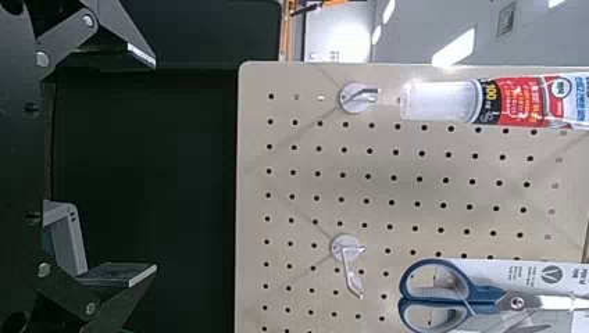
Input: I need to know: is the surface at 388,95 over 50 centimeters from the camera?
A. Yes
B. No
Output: B
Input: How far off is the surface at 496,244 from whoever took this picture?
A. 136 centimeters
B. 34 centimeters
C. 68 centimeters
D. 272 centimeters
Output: B
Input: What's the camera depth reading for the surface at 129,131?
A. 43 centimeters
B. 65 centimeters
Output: A
